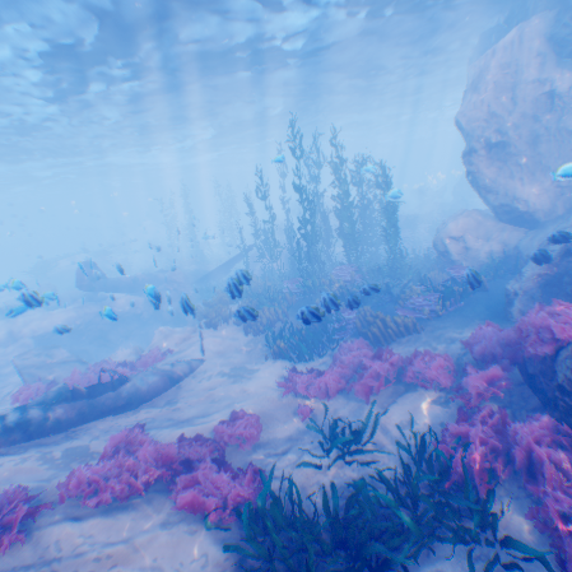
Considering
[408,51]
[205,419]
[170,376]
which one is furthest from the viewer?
[408,51]

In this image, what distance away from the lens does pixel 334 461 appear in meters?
8.02

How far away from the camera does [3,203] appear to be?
6776 centimetres

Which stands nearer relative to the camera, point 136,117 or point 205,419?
point 205,419

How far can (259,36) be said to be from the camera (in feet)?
58.9

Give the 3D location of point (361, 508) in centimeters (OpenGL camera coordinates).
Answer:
(115, -334, -649)

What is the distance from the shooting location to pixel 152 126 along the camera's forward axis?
31826 millimetres

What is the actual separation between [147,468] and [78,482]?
1.12m

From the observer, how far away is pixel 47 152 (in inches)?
1379

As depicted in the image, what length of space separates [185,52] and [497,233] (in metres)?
16.1

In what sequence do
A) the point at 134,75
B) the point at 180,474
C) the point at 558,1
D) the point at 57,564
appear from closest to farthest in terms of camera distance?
the point at 57,564 < the point at 180,474 < the point at 558,1 < the point at 134,75

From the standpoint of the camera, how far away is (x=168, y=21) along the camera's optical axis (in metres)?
15.3

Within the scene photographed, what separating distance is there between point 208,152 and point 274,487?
46867mm

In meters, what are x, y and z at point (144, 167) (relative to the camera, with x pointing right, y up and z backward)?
(-18.72, 15.89, -53.13)

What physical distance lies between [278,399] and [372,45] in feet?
65.3

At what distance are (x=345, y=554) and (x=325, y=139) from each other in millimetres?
53850

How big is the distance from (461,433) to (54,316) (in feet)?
78.4

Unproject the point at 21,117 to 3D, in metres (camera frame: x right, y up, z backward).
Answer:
(-16.27, 10.41, -24.45)

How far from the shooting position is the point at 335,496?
668cm

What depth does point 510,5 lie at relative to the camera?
17826 mm

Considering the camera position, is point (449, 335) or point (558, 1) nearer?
point (449, 335)

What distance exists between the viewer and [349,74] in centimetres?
2605

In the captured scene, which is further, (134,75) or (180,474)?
(134,75)
